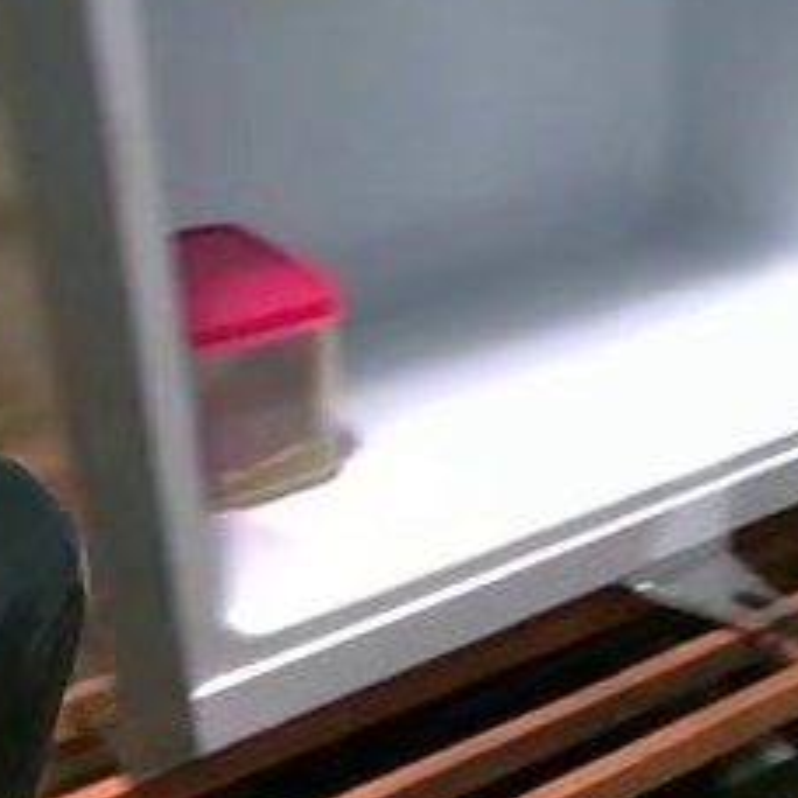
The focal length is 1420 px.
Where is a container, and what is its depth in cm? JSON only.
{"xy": [260, 306], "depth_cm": 46.0}
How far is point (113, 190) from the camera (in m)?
0.341
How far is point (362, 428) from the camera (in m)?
0.527
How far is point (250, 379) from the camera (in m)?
0.459
